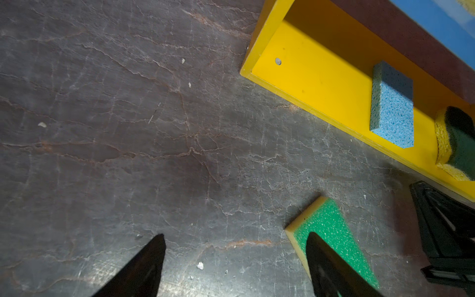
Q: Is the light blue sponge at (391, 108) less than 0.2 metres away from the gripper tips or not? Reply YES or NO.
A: NO
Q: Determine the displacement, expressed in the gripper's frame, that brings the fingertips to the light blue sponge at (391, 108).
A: 0.243 metres right, then 0.021 metres up, then 0.195 metres forward
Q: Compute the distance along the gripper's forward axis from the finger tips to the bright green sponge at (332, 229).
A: about 0.072 metres
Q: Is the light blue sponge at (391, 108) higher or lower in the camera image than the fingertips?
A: higher
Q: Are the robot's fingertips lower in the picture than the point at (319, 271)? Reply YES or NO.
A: NO
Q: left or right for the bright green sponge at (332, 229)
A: right
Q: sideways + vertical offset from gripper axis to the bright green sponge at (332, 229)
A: 0.113 metres right, then 0.081 metres down
